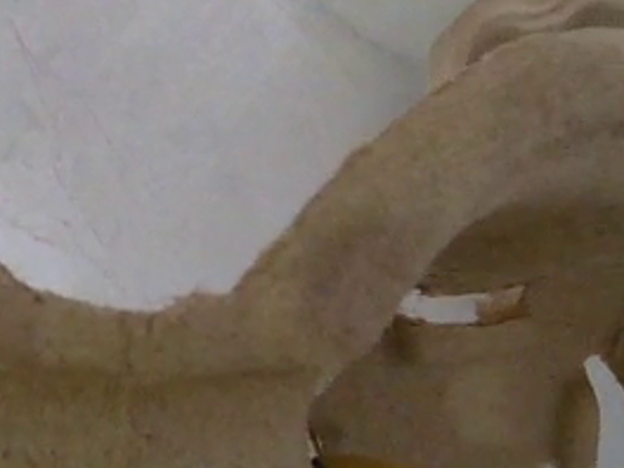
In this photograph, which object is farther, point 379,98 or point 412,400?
point 379,98

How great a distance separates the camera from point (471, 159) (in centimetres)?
6.6

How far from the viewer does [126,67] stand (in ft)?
1.141

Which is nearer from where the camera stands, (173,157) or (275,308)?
(275,308)

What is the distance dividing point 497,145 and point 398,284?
12 mm

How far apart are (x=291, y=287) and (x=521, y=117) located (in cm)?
2.0

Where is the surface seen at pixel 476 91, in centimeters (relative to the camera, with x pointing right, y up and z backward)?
(1.1, 1.0, -6.7)

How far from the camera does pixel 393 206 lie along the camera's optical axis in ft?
0.213

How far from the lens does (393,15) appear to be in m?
0.387

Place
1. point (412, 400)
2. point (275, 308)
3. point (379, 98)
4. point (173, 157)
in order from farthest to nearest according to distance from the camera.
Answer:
point (379, 98) > point (173, 157) > point (412, 400) > point (275, 308)

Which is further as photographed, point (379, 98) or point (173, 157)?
point (379, 98)

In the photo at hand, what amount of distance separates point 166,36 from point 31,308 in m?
0.308

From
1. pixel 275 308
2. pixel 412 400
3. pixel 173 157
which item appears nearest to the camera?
pixel 275 308

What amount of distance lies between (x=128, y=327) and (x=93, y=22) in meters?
0.307

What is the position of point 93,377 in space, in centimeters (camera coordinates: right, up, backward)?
(-1.5, -1.0, -6.3)

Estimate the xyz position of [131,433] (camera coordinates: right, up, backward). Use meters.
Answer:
(-0.012, -0.014, -0.063)

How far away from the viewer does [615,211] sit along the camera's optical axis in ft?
0.279

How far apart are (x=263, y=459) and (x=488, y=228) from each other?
31 millimetres

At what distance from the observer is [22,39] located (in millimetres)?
338

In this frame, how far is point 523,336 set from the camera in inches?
4.29

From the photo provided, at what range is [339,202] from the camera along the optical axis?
0.214 ft

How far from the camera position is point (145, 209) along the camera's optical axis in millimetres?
337
